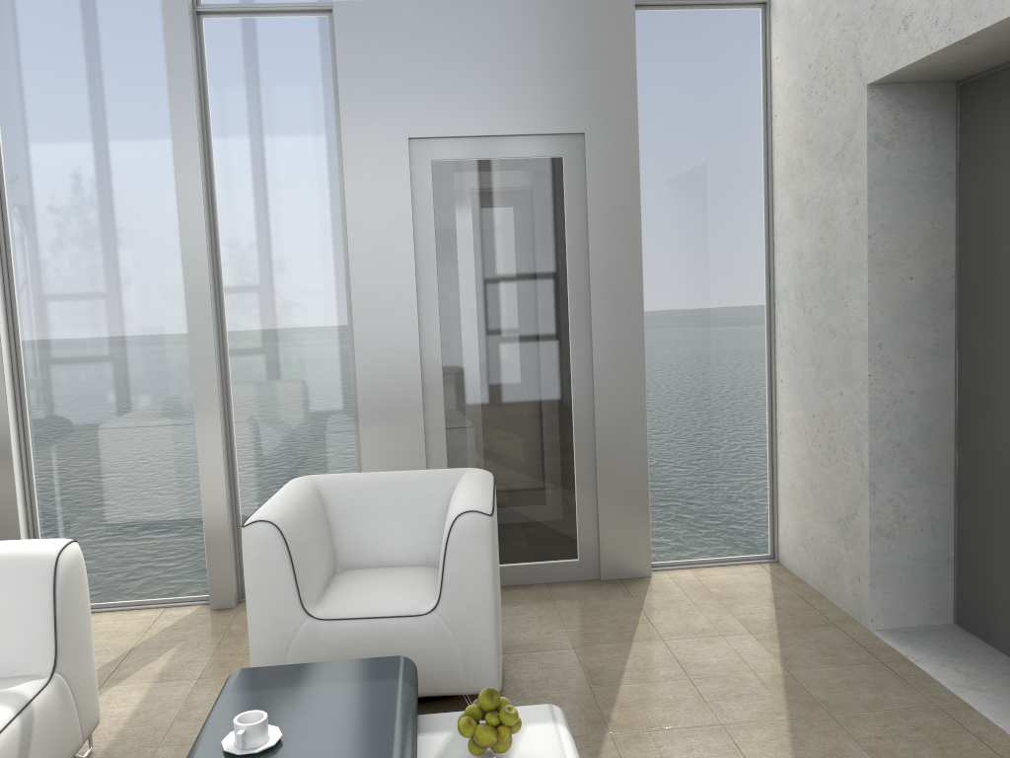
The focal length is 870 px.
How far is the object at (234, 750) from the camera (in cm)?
200.4
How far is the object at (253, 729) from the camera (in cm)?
199.6
